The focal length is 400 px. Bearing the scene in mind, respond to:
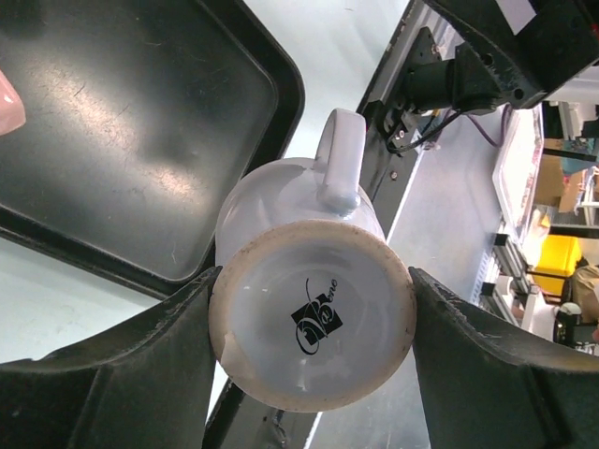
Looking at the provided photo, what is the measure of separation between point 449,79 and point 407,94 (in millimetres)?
60

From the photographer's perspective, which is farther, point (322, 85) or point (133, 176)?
point (322, 85)

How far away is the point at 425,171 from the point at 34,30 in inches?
20.14

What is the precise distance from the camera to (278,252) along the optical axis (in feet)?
0.395

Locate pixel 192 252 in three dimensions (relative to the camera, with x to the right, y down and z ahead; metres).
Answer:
(-0.088, 0.023, 0.338)

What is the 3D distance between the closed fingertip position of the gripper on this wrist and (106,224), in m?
0.200

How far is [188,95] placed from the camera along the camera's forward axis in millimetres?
328

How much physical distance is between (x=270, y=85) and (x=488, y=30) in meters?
0.201

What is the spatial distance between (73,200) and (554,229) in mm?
4632

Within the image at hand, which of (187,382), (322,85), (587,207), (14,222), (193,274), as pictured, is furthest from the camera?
(587,207)

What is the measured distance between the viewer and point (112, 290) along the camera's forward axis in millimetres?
295

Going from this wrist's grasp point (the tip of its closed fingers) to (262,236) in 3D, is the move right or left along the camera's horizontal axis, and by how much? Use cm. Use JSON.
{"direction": "left", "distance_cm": 1.8}

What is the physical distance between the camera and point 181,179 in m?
0.327

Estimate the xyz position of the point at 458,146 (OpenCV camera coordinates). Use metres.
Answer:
(0.282, -0.139, 0.700)

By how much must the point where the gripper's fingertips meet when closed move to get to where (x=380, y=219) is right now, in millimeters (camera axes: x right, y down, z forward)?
(101, -26, 382)

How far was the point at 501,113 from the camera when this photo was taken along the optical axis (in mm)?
861

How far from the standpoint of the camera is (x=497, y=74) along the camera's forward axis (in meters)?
0.270

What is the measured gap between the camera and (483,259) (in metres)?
0.824

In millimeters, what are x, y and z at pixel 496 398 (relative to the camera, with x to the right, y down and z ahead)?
(35, 31, 70)

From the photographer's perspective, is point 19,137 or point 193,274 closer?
point 19,137

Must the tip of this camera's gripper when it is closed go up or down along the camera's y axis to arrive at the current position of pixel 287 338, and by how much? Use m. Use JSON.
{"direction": "down", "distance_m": 0.018}

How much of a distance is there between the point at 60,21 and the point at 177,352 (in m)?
0.262

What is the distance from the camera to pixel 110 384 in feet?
0.214

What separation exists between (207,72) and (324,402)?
291 millimetres

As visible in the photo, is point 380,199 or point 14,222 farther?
point 380,199

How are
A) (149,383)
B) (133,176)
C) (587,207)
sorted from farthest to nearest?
1. (587,207)
2. (133,176)
3. (149,383)

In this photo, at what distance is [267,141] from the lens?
1.254ft
